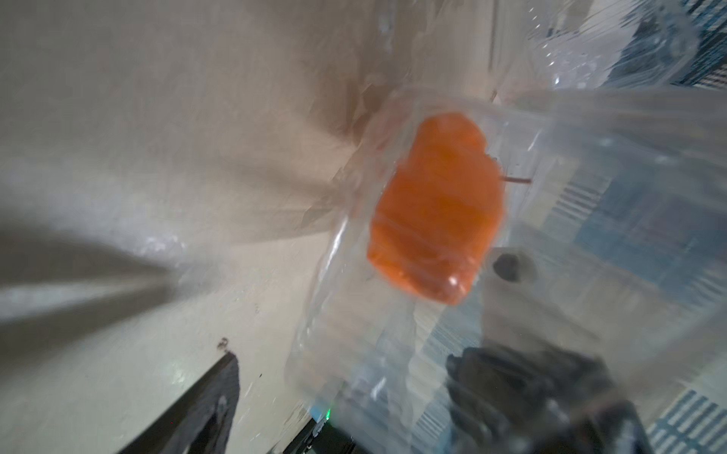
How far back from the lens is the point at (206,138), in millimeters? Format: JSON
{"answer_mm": 74}
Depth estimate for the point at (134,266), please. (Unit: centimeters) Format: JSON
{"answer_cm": 7.5}
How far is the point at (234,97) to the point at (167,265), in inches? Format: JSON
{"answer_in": 2.2}
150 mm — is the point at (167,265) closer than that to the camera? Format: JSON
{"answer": true}
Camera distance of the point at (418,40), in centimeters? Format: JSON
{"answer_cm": 13.8}
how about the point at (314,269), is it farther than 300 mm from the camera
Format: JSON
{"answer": false}
